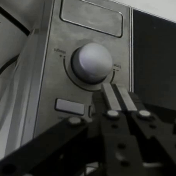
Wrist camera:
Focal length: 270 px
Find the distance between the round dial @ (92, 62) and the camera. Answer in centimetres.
Approximately 20.3 centimetres.

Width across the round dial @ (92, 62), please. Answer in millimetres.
33 millimetres, roughly.

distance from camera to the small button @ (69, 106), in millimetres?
194 millimetres.

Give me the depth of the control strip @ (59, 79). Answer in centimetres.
Estimated at 20.1 centimetres.

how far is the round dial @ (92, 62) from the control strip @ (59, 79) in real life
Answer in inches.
They're about 1.1 inches apart.

